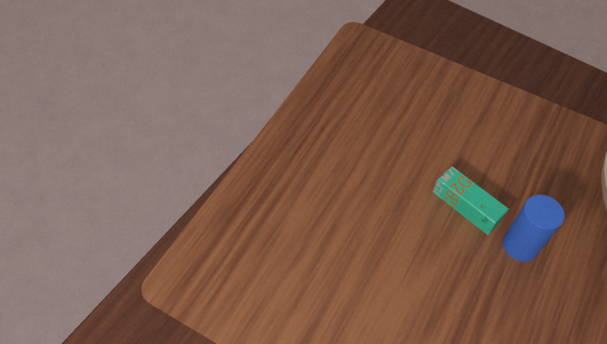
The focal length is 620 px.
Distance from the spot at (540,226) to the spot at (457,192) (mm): 76
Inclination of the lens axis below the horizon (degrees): 56
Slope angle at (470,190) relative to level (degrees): 0
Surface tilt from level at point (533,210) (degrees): 0
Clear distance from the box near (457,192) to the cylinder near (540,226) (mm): 9
